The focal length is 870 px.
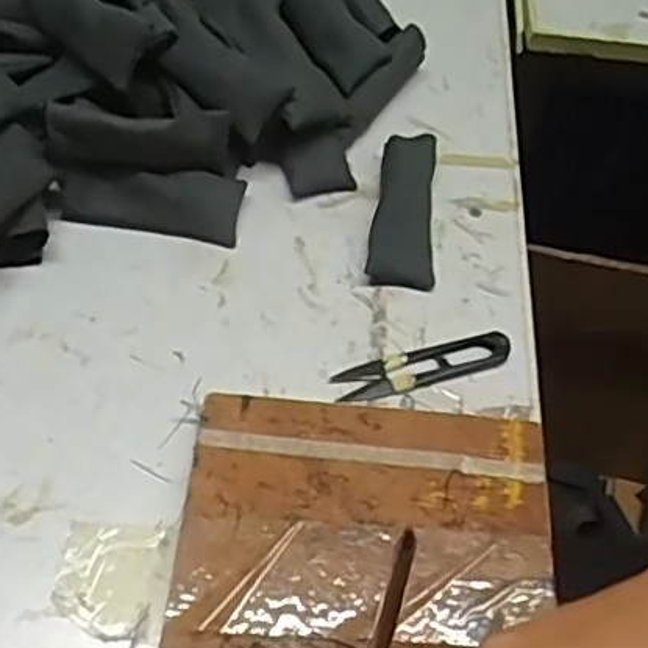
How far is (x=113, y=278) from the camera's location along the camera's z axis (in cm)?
51.0

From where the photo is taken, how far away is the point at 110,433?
1.492ft

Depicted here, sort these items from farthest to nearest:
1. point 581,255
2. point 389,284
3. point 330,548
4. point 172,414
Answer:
1. point 581,255
2. point 389,284
3. point 172,414
4. point 330,548

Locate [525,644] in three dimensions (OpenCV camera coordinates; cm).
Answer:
(6.0, 9.5, 25.9)

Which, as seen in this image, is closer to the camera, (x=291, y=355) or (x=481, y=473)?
(x=481, y=473)

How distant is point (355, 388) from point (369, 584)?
0.368 ft

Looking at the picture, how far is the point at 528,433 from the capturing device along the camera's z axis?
457 millimetres

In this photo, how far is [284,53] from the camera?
541 mm

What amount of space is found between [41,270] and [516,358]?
0.905ft

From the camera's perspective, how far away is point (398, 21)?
0.612 metres

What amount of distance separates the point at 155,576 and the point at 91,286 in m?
0.176

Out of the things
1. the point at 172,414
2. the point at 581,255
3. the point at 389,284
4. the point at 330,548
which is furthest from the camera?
the point at 581,255

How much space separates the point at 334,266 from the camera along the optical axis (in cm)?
52.2

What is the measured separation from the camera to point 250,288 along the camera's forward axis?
51.0 centimetres

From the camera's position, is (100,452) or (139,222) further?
(139,222)

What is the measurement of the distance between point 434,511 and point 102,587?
161 mm

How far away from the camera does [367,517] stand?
426 millimetres

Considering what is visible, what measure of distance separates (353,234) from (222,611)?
0.776ft

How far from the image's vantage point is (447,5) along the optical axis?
66.1 cm

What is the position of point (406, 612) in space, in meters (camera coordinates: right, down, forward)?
(0.038, 0.134, 0.404)

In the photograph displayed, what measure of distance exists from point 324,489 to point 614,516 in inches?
35.38

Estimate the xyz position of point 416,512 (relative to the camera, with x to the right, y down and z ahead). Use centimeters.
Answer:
(4.5, 9.3, 42.9)
